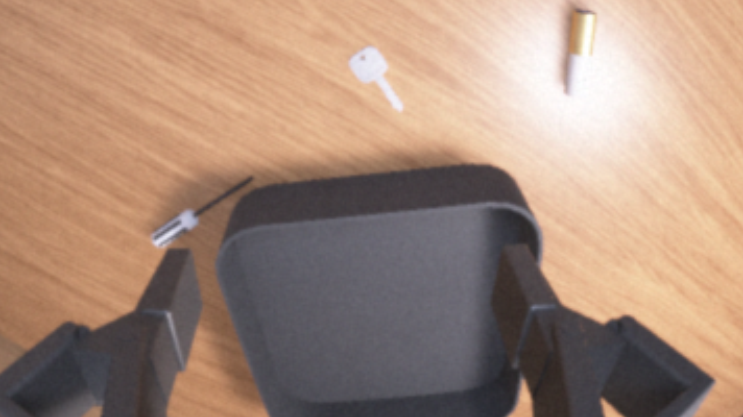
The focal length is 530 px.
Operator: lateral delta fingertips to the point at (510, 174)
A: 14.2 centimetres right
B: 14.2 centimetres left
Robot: A
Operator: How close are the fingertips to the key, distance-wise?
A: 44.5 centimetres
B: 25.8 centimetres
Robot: B
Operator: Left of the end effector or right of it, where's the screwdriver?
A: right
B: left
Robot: B
